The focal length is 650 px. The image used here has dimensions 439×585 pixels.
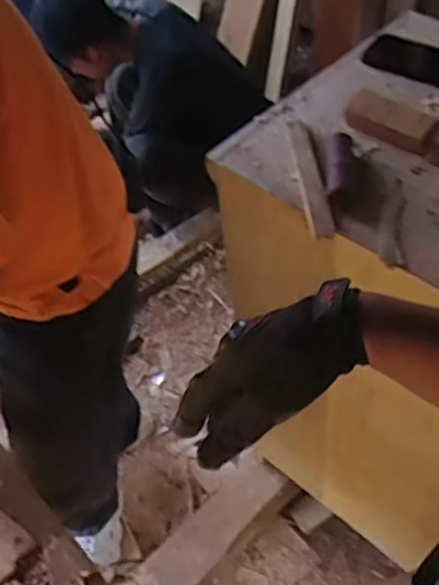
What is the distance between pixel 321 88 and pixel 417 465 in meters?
0.581

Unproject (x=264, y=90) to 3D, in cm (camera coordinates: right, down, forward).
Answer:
(18.3, -80.4, 263.8)

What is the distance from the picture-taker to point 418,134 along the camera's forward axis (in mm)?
821

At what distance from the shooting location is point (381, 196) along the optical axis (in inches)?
30.98

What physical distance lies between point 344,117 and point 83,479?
0.795 m

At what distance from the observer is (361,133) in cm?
84.8

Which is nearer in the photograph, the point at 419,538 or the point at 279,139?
the point at 279,139

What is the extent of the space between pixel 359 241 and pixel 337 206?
0.169 ft

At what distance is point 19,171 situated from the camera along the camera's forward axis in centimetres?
77.1

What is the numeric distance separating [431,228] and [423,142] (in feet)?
0.461

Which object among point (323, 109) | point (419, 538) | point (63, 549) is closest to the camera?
point (63, 549)

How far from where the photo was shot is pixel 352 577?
1.346 m

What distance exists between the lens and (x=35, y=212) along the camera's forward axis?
0.824 metres

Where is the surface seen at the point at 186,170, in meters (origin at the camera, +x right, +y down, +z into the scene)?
(-0.087, -0.338, 1.848)

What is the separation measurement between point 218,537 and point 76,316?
0.691 meters

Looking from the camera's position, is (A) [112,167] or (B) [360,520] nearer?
(A) [112,167]

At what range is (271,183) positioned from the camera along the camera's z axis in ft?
2.717

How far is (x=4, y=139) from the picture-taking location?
2.371 ft

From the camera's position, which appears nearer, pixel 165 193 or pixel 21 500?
pixel 21 500

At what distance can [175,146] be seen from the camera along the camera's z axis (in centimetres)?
176.9

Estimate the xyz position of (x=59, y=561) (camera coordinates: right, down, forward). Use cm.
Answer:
(-19.2, 32.4, 79.0)

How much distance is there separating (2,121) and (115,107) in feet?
4.356

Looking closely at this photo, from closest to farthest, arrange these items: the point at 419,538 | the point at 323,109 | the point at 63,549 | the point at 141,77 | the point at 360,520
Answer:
the point at 63,549 < the point at 323,109 < the point at 419,538 < the point at 360,520 < the point at 141,77
